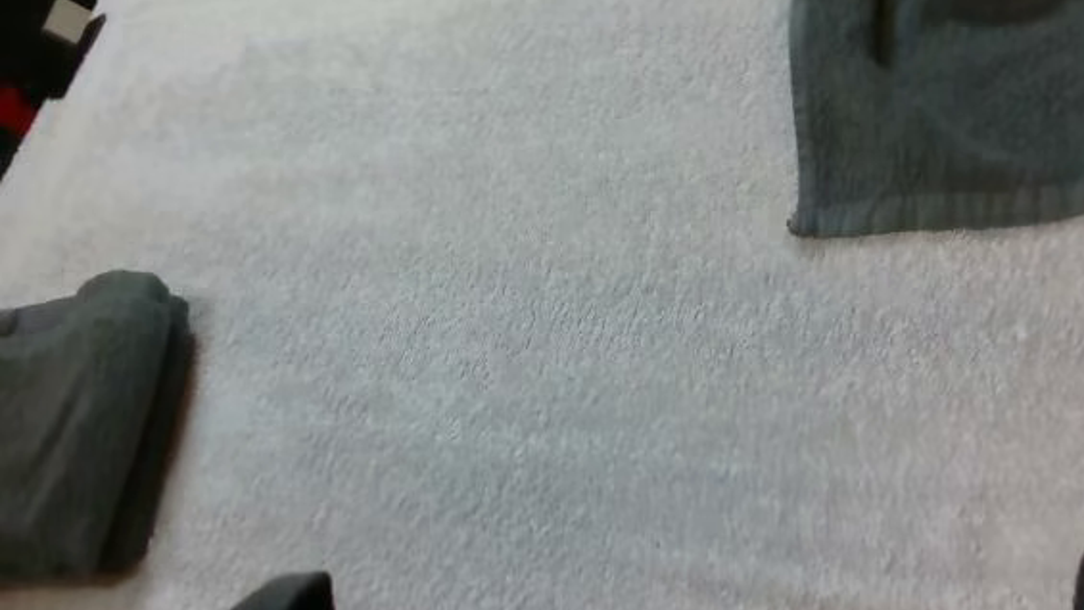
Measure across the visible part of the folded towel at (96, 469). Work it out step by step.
Real span ≈ 14.6 cm
Edge pixels: (96, 277), (96, 574)
Span in the image = 574 - 277 = 297 px
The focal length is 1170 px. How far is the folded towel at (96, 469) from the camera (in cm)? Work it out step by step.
Distance from the camera = focal length · real span / span in the image = 1170 · 14.6 / 297 = 57.5 cm
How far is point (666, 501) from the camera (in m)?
0.458
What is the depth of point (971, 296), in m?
0.440
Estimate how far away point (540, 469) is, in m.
0.491
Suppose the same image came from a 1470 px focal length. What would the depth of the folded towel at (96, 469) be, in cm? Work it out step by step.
Distance from the camera = focal length · real span / span in the image = 1470 · 14.6 / 297 = 72.3 cm
